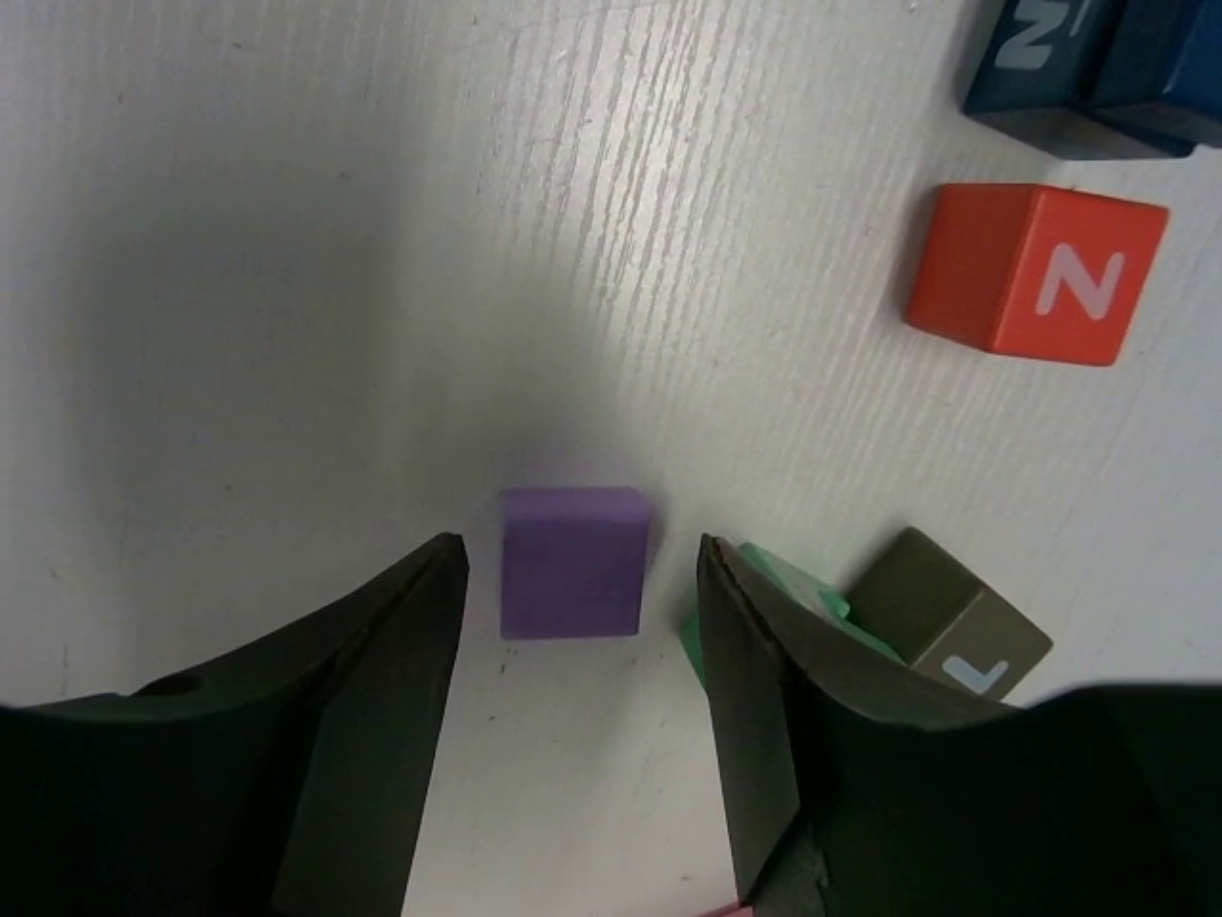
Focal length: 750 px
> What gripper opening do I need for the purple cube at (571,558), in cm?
3.0
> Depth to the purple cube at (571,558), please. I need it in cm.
15.2
